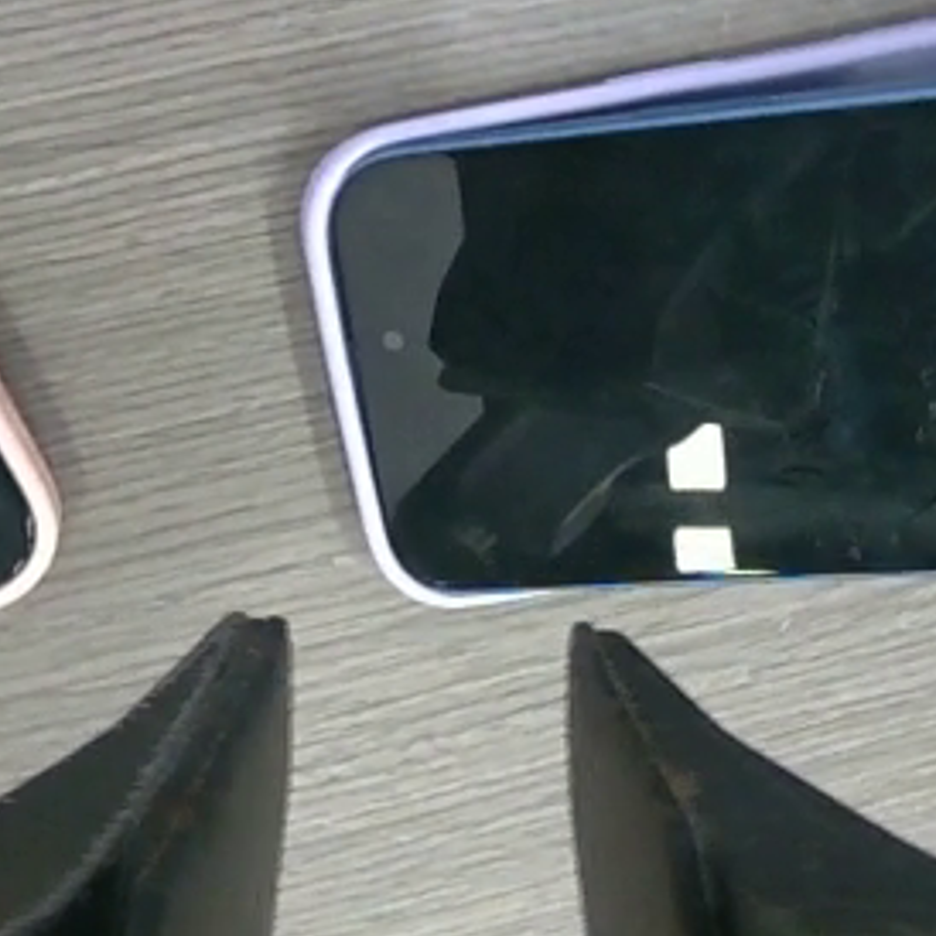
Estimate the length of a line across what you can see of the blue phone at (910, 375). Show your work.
Actual span ≈ 7.1 cm
Edges: (886, 95), (927, 568)
Span in the image = √((927 - 886)² + (568 - 95)²) = 475 px
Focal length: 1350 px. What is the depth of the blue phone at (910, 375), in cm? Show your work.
Depth = focal length · actual span / span in the image = 1350 · 7.1 / 475 = 20.2 cm
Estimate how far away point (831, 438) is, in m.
0.202
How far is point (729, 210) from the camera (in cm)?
19.1
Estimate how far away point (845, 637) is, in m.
0.243
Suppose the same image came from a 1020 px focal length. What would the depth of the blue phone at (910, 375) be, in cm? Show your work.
Depth = focal length · actual span / span in the image = 1020 · 7.1 / 475 = 15.2 cm
